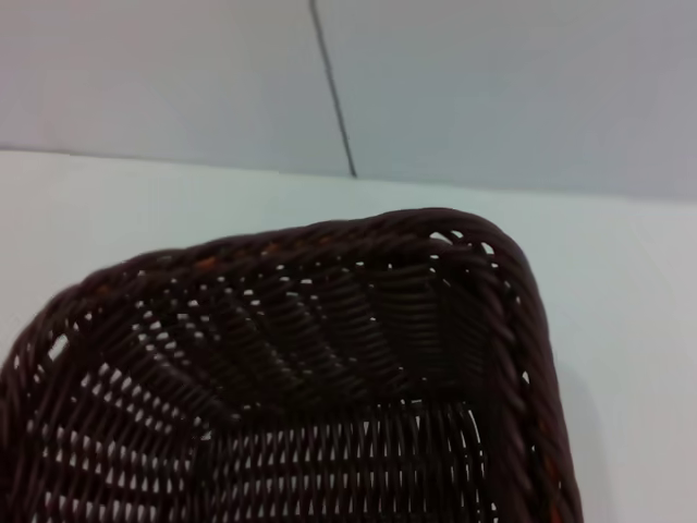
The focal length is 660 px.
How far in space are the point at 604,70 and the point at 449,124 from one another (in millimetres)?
103

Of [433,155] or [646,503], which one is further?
[433,155]

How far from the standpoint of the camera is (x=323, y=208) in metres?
0.491

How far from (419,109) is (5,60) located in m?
0.338

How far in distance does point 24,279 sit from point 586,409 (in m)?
0.396

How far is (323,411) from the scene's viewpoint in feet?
1.182

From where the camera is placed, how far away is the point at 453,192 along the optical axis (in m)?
0.480

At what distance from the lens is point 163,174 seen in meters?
0.555

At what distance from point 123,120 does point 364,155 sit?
20.5cm

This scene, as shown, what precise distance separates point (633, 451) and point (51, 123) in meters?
0.513

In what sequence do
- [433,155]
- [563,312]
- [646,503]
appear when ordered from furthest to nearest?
[433,155] > [563,312] > [646,503]

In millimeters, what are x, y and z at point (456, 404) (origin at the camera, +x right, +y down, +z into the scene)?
(53, 75, 348)

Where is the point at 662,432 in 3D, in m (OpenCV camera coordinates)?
(0.152, 0.084, 0.331)

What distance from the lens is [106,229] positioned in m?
0.515

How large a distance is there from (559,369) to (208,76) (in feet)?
1.018

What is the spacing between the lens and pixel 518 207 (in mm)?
456

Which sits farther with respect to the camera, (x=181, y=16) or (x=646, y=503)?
(x=181, y=16)

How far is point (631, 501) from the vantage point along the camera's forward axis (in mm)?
310

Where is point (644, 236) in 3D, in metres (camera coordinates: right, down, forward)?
(0.181, -0.016, 0.419)

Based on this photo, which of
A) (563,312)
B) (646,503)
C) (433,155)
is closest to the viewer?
(646,503)

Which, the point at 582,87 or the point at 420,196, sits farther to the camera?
the point at 420,196

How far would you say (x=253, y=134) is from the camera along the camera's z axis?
505mm

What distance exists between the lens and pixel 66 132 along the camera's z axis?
575 millimetres
